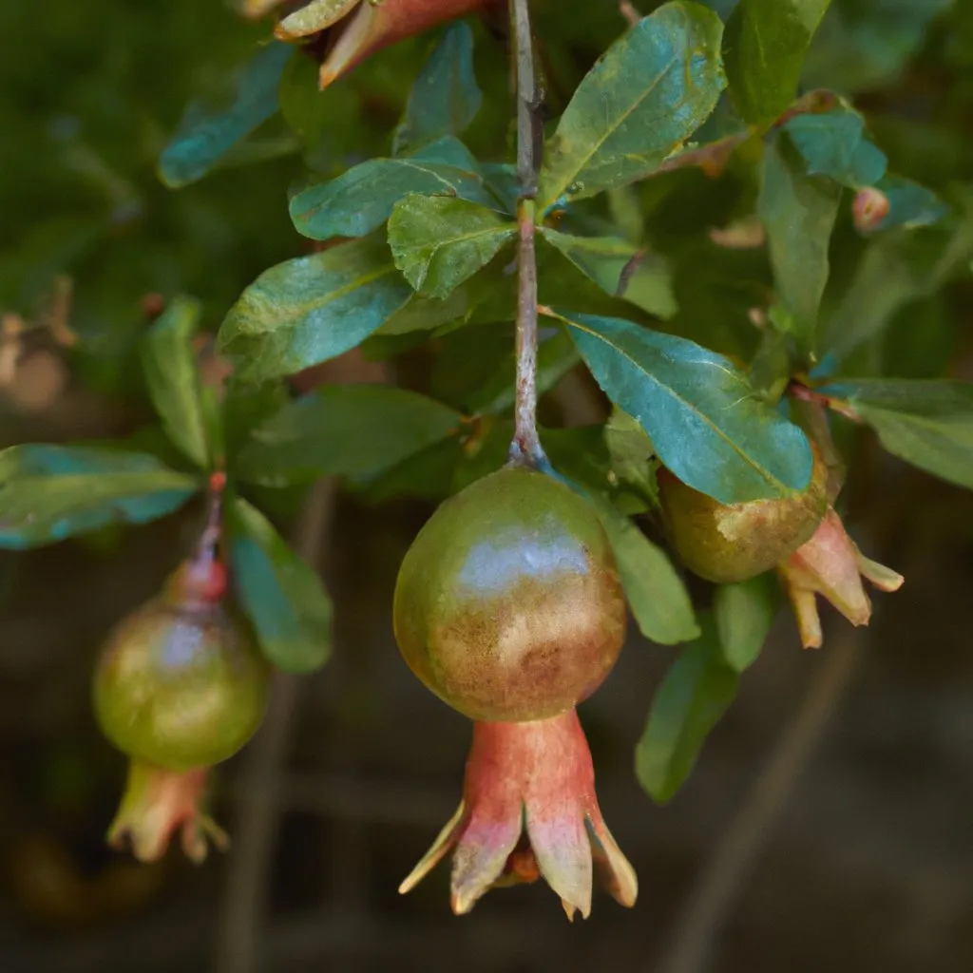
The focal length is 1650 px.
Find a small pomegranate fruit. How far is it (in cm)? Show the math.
Position in the image: (519, 680)
Edges: (503, 470), (569, 914)
Size in the image = √((569 - 503)² + (914 - 470)²) = 449 px
Real size ≈ 6.5 cm
Distance from the camera = focal length · real size / size in the image = 1650 · 6.5 / 449 = 23.9 cm
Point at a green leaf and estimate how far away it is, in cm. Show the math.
Position in the image: (694, 410)
Edges: (556, 311), (799, 489)
Size in the image = √((799 - 556)² + (489 - 311)²) = 301 px
Real size ≈ 4.4 cm
Distance from the camera = focal length · real size / size in the image = 1650 · 4.4 / 301 = 24.1 cm
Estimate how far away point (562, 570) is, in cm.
23.4
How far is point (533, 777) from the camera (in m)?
0.254
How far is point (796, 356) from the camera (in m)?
0.283
